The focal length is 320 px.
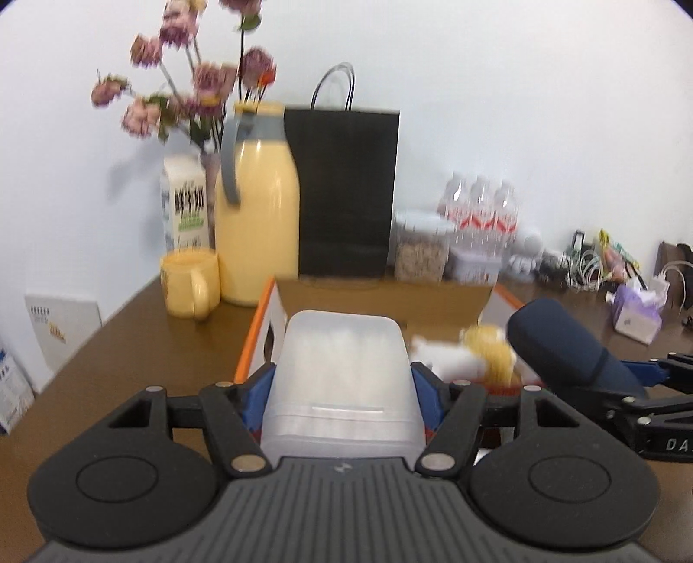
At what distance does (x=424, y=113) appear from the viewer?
624 millimetres

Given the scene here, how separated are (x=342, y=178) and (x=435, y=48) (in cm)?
39.6

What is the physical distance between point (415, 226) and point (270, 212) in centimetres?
27.1

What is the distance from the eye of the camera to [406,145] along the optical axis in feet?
2.144

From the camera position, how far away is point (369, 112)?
0.524m

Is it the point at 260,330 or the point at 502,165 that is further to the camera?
the point at 502,165

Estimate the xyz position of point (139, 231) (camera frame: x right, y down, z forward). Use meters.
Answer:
(-0.527, -0.149, 0.700)

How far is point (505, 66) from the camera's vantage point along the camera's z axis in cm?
56.9

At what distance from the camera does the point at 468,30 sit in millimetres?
535

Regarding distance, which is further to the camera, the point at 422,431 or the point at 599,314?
the point at 599,314

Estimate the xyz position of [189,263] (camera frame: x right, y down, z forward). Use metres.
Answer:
(-0.243, -0.041, 0.463)

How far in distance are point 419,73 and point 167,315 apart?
2.269 ft

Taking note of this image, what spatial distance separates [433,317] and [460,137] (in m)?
0.445

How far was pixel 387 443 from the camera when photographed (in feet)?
0.332

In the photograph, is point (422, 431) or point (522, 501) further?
point (422, 431)

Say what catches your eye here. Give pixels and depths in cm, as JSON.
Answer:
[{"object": "red cardboard carton", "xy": [264, 333], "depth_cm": 32.8}, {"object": "translucent white plastic box", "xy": [344, 371], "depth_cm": 12.9}]

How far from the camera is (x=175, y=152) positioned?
633mm

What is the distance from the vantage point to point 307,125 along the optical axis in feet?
1.784
